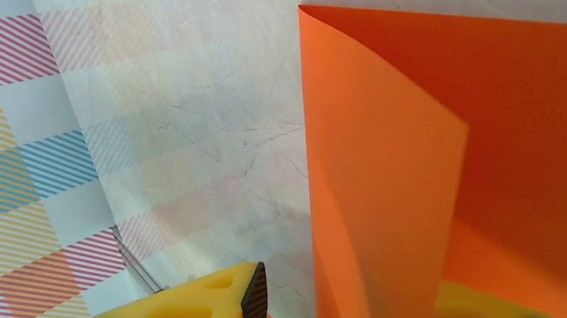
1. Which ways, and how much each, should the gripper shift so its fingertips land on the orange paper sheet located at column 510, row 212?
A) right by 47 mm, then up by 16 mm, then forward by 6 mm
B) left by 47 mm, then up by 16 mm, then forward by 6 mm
A) right by 47 mm, then up by 16 mm, then forward by 6 mm
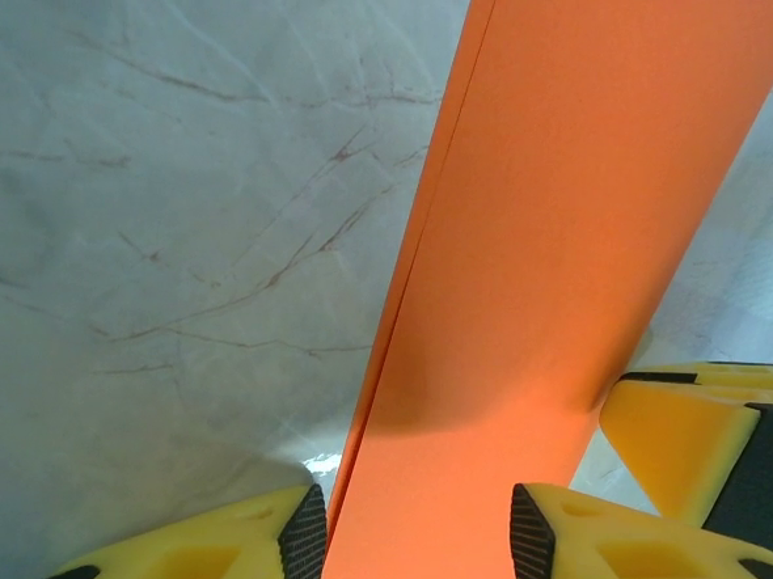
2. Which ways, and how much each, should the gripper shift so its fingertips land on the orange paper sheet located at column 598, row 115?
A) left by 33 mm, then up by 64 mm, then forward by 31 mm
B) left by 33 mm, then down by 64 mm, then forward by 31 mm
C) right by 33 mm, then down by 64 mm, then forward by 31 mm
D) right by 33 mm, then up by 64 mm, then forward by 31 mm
D) right by 33 mm, then up by 64 mm, then forward by 31 mm
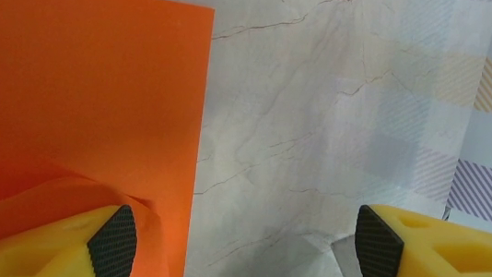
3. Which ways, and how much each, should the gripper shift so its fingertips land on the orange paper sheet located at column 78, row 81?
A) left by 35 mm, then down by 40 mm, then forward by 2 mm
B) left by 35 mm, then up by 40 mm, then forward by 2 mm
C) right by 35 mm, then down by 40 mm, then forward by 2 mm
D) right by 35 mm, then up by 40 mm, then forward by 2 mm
B) left by 35 mm, then up by 40 mm, then forward by 2 mm
